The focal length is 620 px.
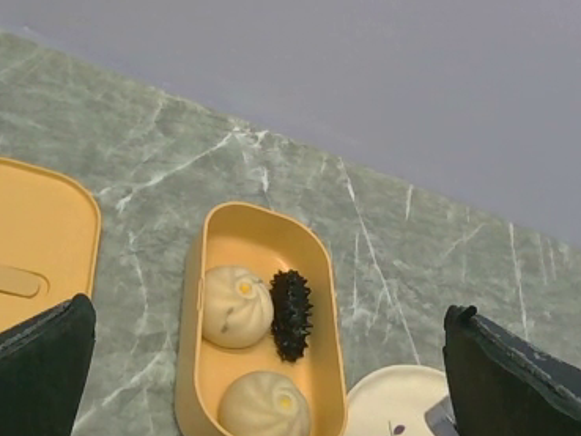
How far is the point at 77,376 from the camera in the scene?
13.9 centimetres

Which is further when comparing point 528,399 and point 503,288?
point 503,288

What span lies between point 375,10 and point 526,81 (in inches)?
6.87

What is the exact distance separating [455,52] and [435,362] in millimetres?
284

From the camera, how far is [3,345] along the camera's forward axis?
0.359 feet

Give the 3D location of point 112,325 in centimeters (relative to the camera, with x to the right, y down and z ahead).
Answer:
(-11.3, 6.8, 39.0)

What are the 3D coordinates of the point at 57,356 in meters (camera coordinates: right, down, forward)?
(-0.048, 0.029, 0.126)

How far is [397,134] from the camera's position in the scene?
64.0 cm

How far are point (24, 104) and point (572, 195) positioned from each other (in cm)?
59.4

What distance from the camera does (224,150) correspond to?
560 mm

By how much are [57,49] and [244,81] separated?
0.166 meters

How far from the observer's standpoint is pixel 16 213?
15.82 inches

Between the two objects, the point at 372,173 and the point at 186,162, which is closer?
the point at 186,162

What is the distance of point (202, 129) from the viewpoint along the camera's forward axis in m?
0.563

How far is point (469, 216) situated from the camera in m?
0.702

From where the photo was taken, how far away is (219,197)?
0.517 meters

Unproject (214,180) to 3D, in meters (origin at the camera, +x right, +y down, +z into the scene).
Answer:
(-0.064, -0.032, 0.528)

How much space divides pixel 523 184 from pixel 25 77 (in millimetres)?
527

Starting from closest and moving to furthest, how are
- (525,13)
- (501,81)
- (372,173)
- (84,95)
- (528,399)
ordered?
1. (528,399)
2. (84,95)
3. (525,13)
4. (501,81)
5. (372,173)

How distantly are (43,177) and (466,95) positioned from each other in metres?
0.401

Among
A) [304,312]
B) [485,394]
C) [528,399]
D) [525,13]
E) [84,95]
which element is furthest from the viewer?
[525,13]

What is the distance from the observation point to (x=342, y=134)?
635 mm
